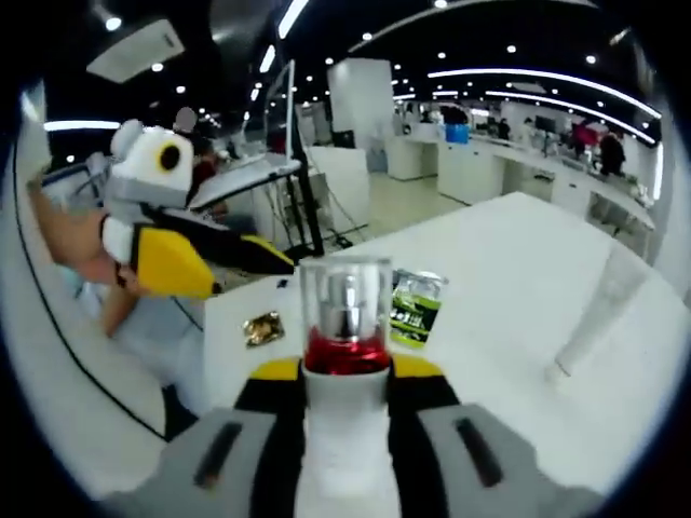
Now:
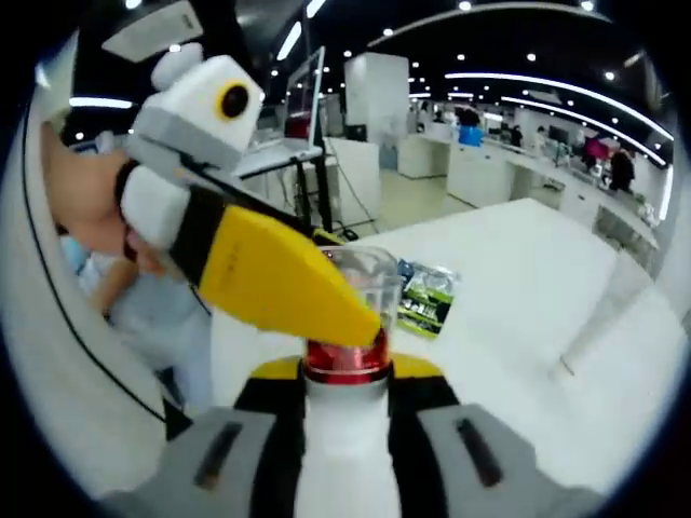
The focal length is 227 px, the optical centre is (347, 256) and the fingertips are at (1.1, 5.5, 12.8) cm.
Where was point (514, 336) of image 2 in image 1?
[506, 337]
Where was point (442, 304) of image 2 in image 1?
[428, 311]
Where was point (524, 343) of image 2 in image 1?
[517, 344]
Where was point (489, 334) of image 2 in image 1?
[480, 337]
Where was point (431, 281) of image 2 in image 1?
[417, 287]
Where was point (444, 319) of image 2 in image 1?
[431, 327]
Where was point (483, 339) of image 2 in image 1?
[473, 343]
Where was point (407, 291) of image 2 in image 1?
[393, 300]
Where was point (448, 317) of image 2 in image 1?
[435, 325]
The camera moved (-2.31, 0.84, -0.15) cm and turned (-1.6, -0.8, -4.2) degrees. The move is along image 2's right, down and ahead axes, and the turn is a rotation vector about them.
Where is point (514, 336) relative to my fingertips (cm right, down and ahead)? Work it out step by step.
Same point in image 1: (506, 337)
Lens distortion: too large to triangulate
Estimated depth ≈ 24.3 cm
Right of the camera ≈ 23.9 cm
Down from the camera ≈ 11.4 cm
From the fingertips = (right, down, depth) - fingertips = (23.9, 11.4, 24.3) - (1.1, 5.5, 12.8) = (22.8, 5.9, 11.5) cm
Is that point where the fingertips would close? no
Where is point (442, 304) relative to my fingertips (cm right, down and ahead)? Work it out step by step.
Same point in image 1: (428, 311)
Lens distortion: too large to triangulate
Estimated depth ≈ 31.1 cm
Right of the camera ≈ 14.2 cm
Down from the camera ≈ 7.2 cm
From the fingertips = (right, down, depth) - fingertips = (14.2, 7.2, 31.1) - (1.1, 5.5, 12.8) = (13.1, 1.7, 18.3) cm
Is that point where the fingertips would close? no
